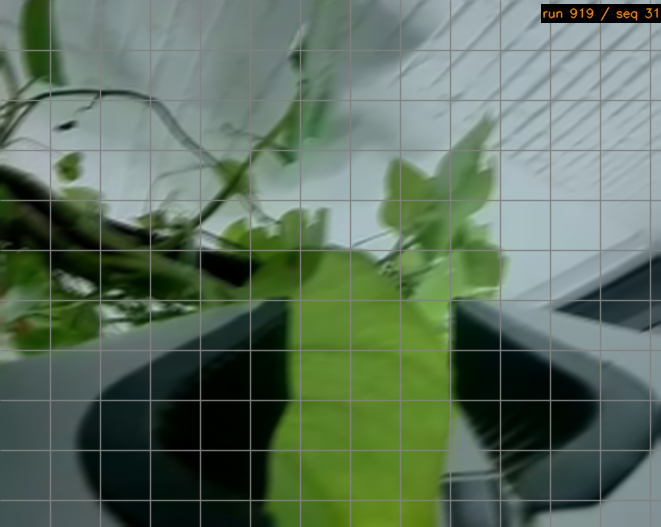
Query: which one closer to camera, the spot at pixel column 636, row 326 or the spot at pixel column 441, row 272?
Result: The spot at pixel column 441, row 272
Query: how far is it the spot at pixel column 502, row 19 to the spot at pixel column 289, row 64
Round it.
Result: 37 cm
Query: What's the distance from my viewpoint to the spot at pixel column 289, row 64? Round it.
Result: 52 cm
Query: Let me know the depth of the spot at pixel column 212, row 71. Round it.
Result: 53 cm
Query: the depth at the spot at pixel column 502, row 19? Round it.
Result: 44 cm
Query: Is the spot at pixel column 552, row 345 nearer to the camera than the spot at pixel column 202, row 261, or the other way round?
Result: The spot at pixel column 552, row 345
